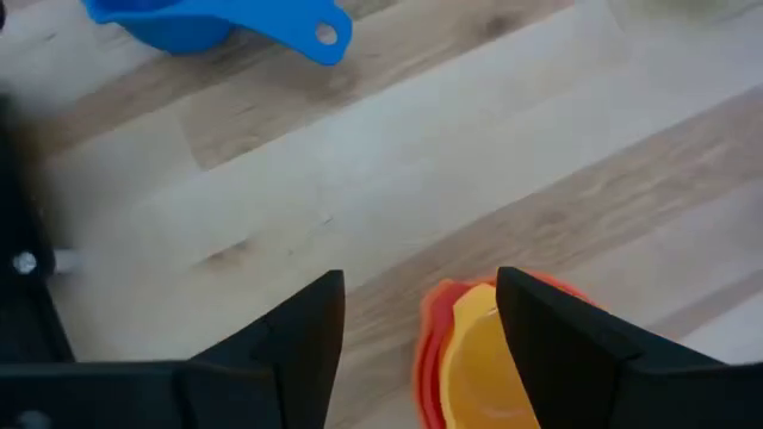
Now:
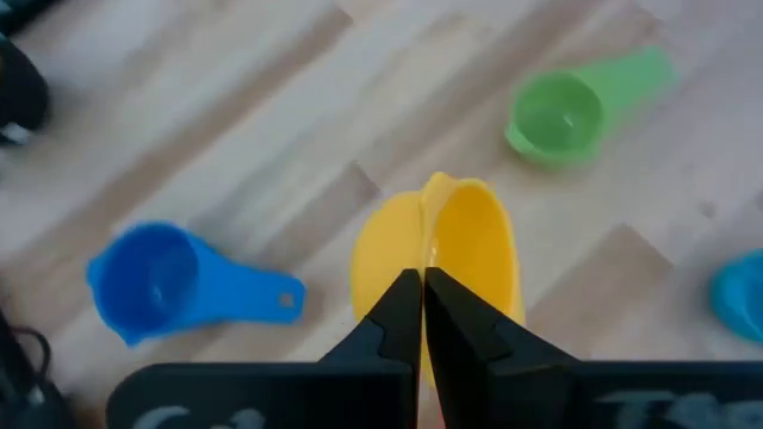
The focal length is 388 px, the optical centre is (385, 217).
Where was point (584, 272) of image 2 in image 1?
[722, 145]
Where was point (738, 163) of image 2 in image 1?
out of view
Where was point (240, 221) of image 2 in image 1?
out of view
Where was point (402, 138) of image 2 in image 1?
out of view
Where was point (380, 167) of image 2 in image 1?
out of view
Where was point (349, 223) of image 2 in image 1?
out of view
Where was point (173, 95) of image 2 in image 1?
out of view
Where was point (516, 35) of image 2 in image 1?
out of view
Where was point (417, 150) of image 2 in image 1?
out of view
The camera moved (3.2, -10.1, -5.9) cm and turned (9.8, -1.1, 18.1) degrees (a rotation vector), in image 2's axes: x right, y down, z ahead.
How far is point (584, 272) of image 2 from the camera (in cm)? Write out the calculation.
In image 1: (722, 145)
Lens distortion: small
Corrected for the turn = (722, 145) rotated by (-9.8, 1.1, -18.1) degrees = (693, 111)
Disparity in y = 111 - 272 = -161 px
Pixels from centre = 111 - 217 = -106 px
Depth = (focal length * move down - pixels from centre * move ahead) / disparity = (388 * (-10.1) - (-106) * (-5.9)) / (-161) = (-3918.8 - 625.4) / (-161) = -4544.2 / (-161) = 28.2 cm
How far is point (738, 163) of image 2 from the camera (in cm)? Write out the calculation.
In image 1: out of view, so can't triangulate
Depth by eye ~ 29.2 cm
